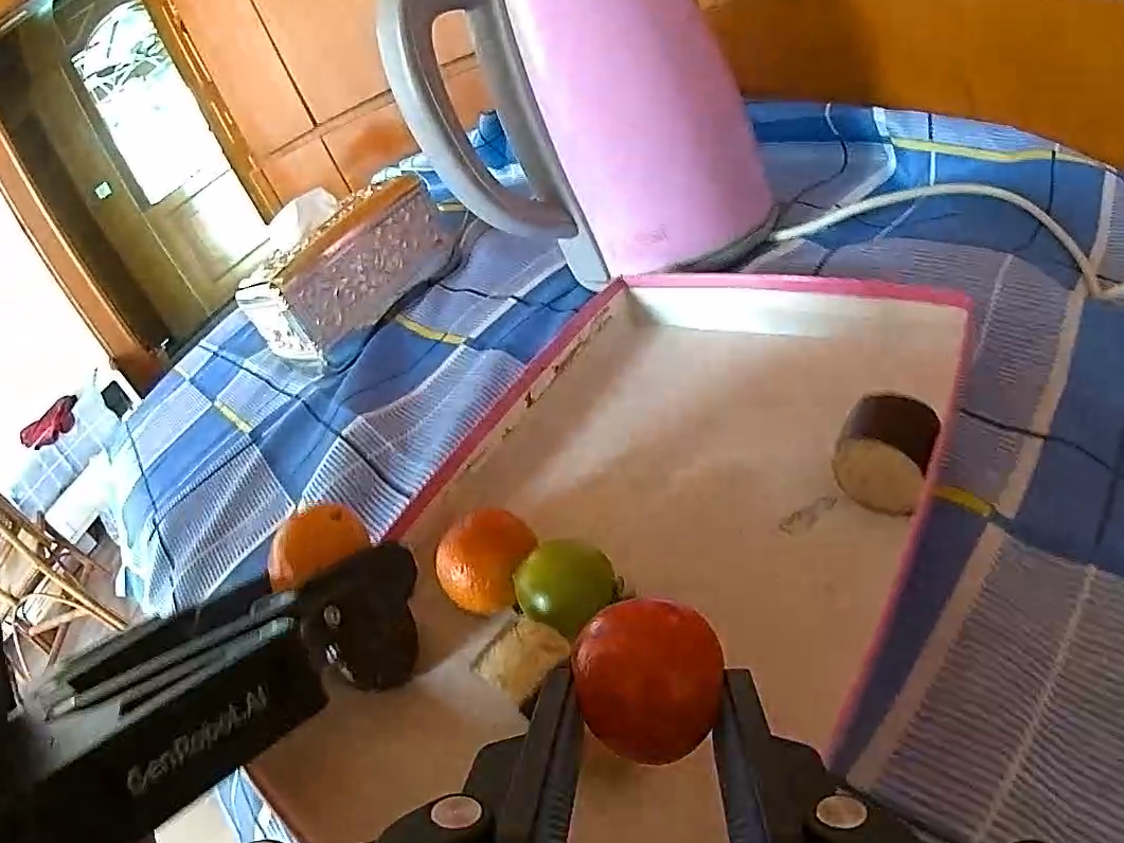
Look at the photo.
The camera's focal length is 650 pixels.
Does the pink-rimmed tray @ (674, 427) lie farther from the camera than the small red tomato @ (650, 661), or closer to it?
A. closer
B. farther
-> B.
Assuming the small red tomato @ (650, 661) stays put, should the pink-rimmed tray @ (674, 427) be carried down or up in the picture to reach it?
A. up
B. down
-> B.
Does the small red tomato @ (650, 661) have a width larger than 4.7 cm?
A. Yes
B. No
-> B.
